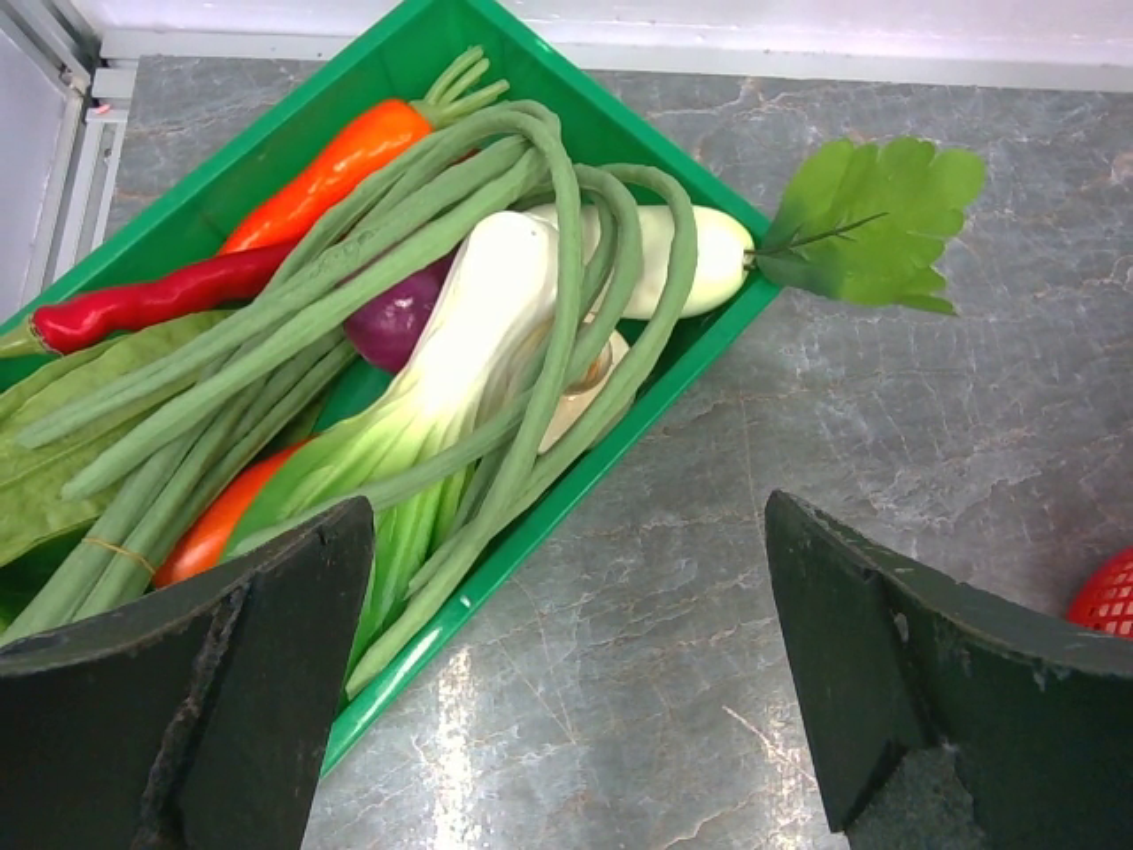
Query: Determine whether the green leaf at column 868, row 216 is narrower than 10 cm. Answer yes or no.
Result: Yes
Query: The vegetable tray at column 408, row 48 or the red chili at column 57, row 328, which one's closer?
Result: red chili
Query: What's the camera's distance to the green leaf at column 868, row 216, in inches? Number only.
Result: 11
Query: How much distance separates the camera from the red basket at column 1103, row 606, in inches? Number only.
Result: 13
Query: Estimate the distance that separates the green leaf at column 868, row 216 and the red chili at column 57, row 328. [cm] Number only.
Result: 35
